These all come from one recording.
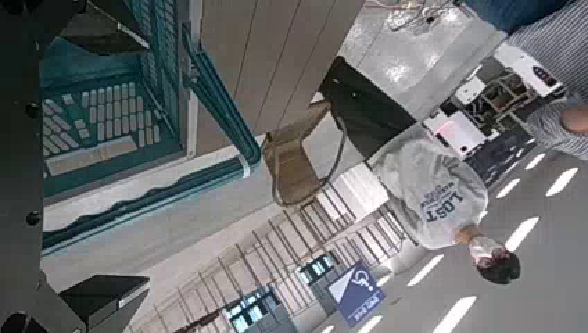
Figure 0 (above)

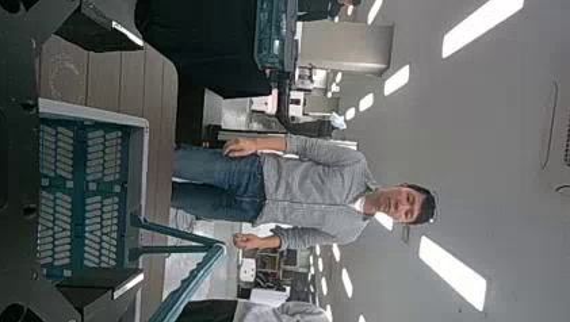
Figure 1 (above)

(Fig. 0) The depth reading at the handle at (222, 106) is 0.2 m.
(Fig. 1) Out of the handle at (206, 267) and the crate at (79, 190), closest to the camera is the handle.
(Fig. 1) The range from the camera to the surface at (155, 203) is 0.7 m.
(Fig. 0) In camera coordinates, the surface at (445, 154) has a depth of 1.7 m.
